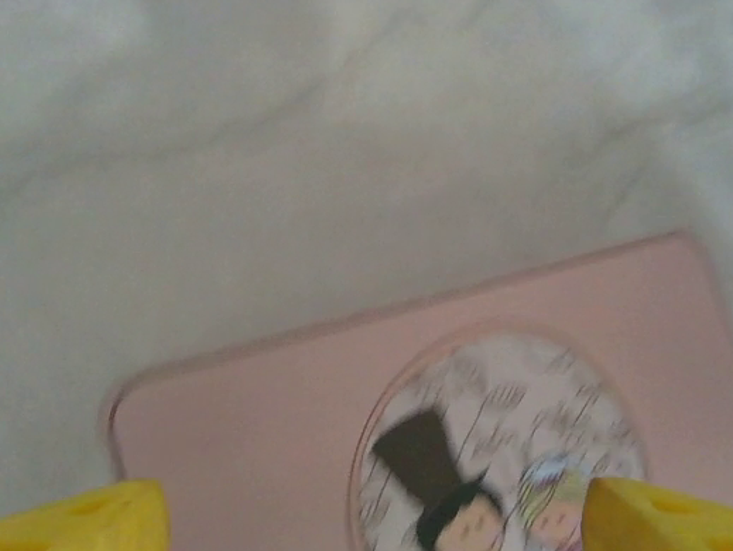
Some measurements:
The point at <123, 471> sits six inches from the camera.
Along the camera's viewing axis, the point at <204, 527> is six inches out.
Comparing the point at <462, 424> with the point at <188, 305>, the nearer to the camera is the point at <462, 424>.
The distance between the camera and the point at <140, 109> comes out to ten inches.
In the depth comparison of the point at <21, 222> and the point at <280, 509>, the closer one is the point at <280, 509>.
